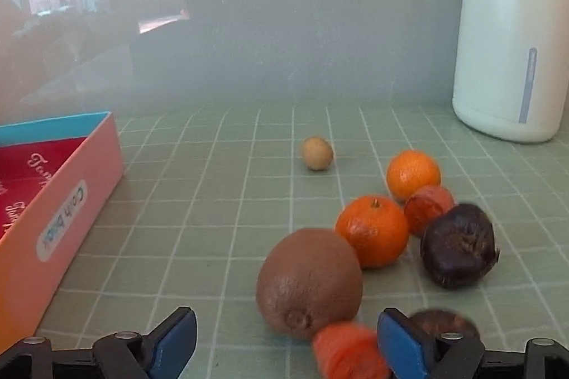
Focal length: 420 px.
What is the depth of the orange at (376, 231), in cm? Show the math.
Real span: about 4.0 cm
Edges: (354, 200), (396, 258)
Apparent span = sqrt((396 - 354)^2 + (258 - 200)^2) = 72 px
Depth = focal length * real span / apparent span = 420 * 4.0 / 72 = 23.3 cm
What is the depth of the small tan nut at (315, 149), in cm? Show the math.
Real span: about 2.9 cm
Edges: (311, 136), (323, 170)
Apparent span = sqrt((323 - 311)^2 + (170 - 136)^2) = 36 px
Depth = focal length * real span / apparent span = 420 * 2.9 / 36 = 33.8 cm
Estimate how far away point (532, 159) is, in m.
0.346
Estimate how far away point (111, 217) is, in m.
0.290
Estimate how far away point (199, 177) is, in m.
0.337
